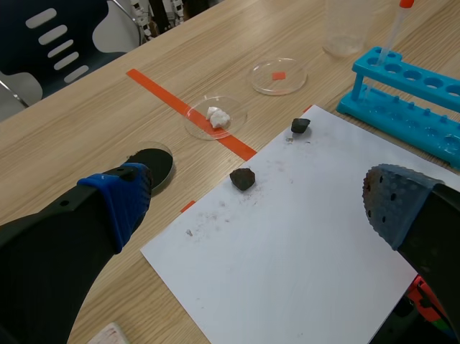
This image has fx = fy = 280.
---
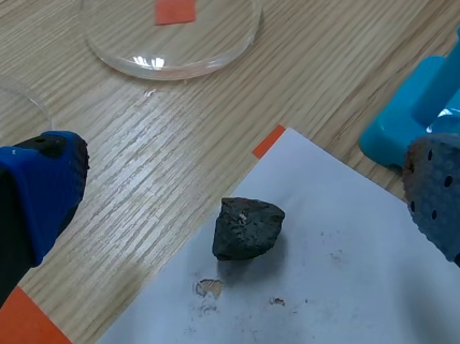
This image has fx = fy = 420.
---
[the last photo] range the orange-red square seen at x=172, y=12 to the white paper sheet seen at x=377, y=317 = 16.8 cm
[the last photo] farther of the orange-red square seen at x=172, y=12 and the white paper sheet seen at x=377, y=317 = the orange-red square
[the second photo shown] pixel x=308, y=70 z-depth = 19.9 cm
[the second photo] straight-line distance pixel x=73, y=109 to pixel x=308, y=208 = 10.9 cm
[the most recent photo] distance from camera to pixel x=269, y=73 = 19.7 cm
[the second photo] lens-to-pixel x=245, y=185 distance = 16.7 cm
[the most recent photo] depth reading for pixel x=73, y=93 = 18.7 cm
